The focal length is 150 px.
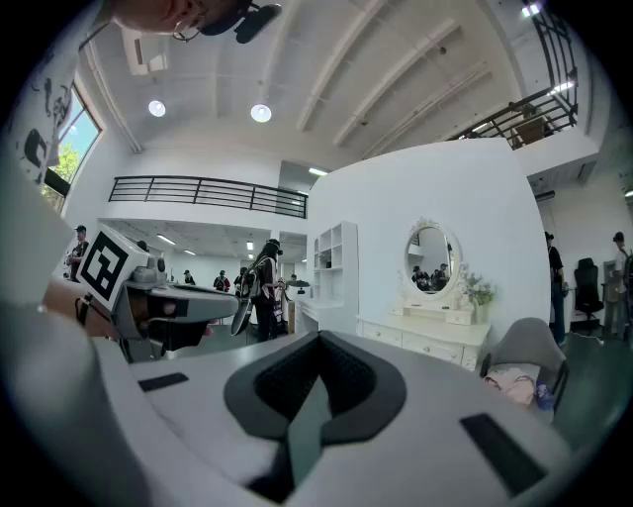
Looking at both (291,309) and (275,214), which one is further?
(275,214)

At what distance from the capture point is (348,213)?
2.324 metres

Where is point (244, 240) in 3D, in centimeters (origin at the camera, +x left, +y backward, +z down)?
(226.6, -427.2, -47.2)

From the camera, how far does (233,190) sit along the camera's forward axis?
3.576 m

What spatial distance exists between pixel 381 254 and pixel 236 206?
3.639 m

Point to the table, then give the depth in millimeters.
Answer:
(424, 339), 704 millimeters

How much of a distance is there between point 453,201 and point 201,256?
24.704 feet

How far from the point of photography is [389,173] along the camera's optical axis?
1.600 m

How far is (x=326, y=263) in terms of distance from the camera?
8.191ft

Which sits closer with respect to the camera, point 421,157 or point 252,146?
point 421,157

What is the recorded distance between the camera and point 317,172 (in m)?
4.944

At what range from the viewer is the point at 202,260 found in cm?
535.5

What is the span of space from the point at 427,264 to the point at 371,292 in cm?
74.9

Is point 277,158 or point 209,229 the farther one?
point 277,158

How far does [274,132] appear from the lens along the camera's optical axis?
163.21 inches

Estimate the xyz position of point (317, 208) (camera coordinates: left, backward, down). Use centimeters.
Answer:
(2.8, -343.4, -111.3)

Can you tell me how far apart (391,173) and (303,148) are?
169.92 inches

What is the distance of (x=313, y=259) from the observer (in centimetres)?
312.9
